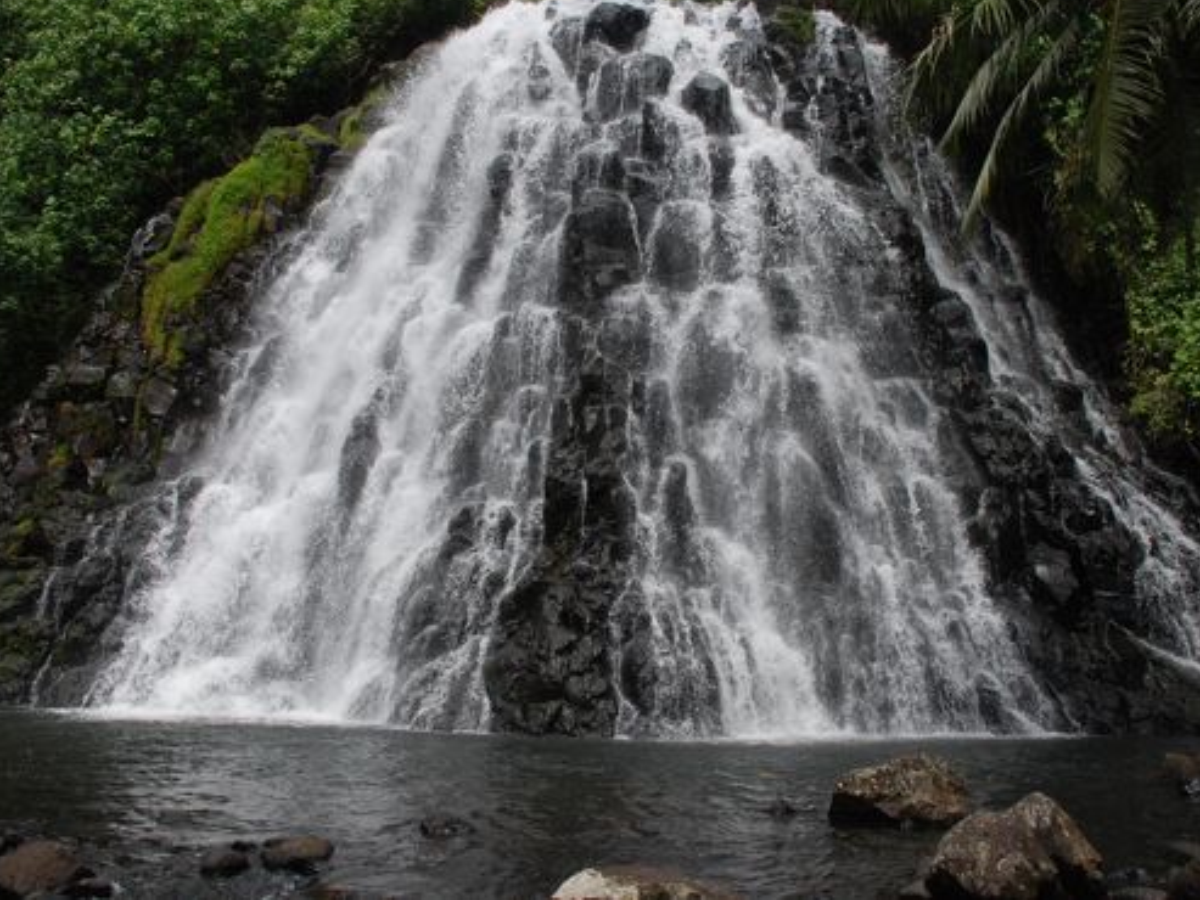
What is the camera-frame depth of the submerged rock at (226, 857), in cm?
710.9
